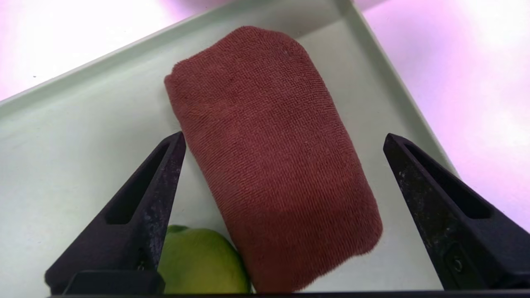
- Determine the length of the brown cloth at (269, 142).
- Around 4.9 inches
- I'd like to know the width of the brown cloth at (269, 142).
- Around 3.0 inches
